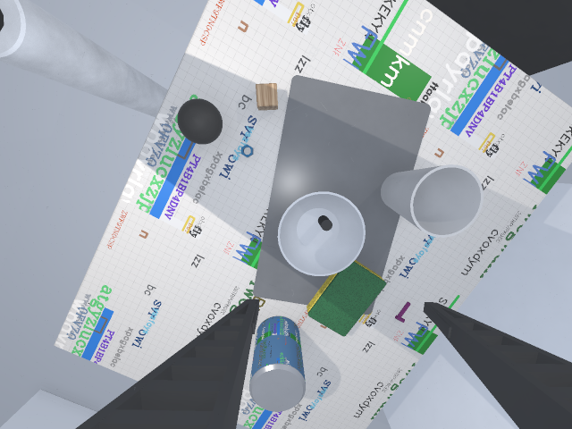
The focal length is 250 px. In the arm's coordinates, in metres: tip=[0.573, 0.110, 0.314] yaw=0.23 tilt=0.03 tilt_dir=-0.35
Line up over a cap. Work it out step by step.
Cap: pixel (324, 222)
Spot straight below the gripper: (300, 211)
Offset right in the image ~ 0.033 m
Offset up in the image ~ -0.011 m
Image right, in the arm's axes = (cos(yaw), sin(yaw)) = (cos(0.23), sin(0.23)) = (0.974, 0.228)
Image up, in the arm's axes = (-sin(yaw), cos(yaw)) = (-0.228, 0.974)
Move = offset right * image right + offset up * image up = 0.033 * (0.974, 0.228) + (-0.011) * (-0.228, 0.974) = (0.035, -0.003) m
Target = tip + move = (0.573, 0.110) + (0.035, -0.003) = (0.608, 0.107) m
Length of the move = sqrt(0.035**2 + (-0.003)**2) = 0.035 m
Lined up already (within 0.02 m)? 0.035 >= 0.02, so no
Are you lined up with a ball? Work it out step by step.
Ball: pixel (199, 121)
Spot straight below the gripper: (300, 211)
Offset right in the image ~ -0.130 m
Offset up in the image ~ 0.119 m
Image right, in the arm's axes = (cos(yaw), sin(yaw)) = (cos(0.23), sin(0.23)) = (0.974, 0.228)
Image up, in the arm's axes = (-sin(yaw), cos(yaw)) = (-0.228, 0.974)
Move = offset right * image right + offset up * image up = -0.130 * (0.974, 0.228) + 0.119 * (-0.228, 0.974) = (-0.154, 0.086) m
Target = tip + move = (0.573, 0.110) + (-0.154, 0.086) = (0.419, 0.196) m
Length of the move = sqrt((-0.154)**2 + 0.086**2) = 0.176 m
Lined up (within 0.02 m)? 0.176 >= 0.02, so no
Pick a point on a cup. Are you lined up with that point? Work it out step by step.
Cup: pixel (435, 198)
Spot straight below the gripper: (300, 211)
Offset right in the image ~ 0.180 m
Offset up in the image ~ 0.027 m
Image right, in the arm's axes = (cos(yaw), sin(yaw)) = (cos(0.23), sin(0.23)) = (0.974, 0.228)
Image up, in the arm's axes = (-sin(yaw), cos(yaw)) = (-0.228, 0.974)
Move = offset right * image right + offset up * image up = 0.180 * (0.974, 0.228) + 0.027 * (-0.228, 0.974) = (0.169, 0.067) m
Target = tip + move = (0.573, 0.110) + (0.169, 0.067) = (0.742, 0.177) m
Length of the move = sqrt(0.169**2 + 0.067**2) = 0.182 m
Lined up (within 0.02 m)? 0.182 >= 0.02, so no
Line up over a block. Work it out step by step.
Block: pixel (266, 96)
Spot straight below the gripper: (300, 211)
Offset right in the image ~ -0.050 m
Offset up in the image ~ 0.155 m
Image right, in the arm's axes = (cos(yaw), sin(yaw)) = (cos(0.23), sin(0.23)) = (0.974, 0.228)
Image up, in the arm's axes = (-sin(yaw), cos(yaw)) = (-0.228, 0.974)
Move = offset right * image right + offset up * image up = -0.050 * (0.974, 0.228) + 0.155 * (-0.228, 0.974) = (-0.084, 0.140) m
Target = tip + move = (0.573, 0.110) + (-0.084, 0.140) = (0.489, 0.250) m
Length of the move = sqrt((-0.084)**2 + 0.140**2) = 0.163 m
Lined up already (within 0.02 m)? 0.163 >= 0.02, so no
